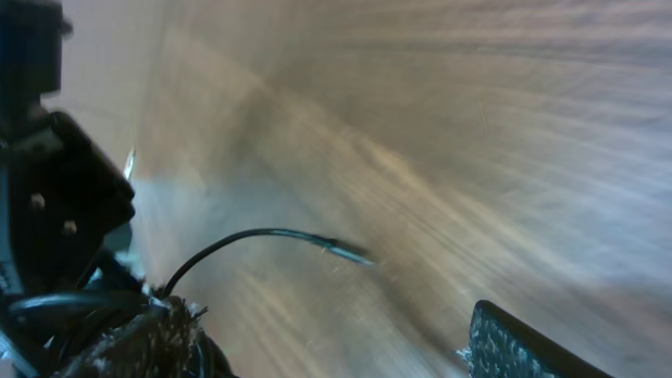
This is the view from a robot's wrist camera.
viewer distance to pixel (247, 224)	0.376 metres
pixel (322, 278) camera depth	0.275 metres
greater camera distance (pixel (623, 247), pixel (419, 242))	pixel (419, 242)
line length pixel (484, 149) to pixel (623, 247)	0.075 metres
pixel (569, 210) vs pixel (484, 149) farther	pixel (484, 149)
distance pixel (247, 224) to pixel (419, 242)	0.219 metres
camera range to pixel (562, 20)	0.167 metres
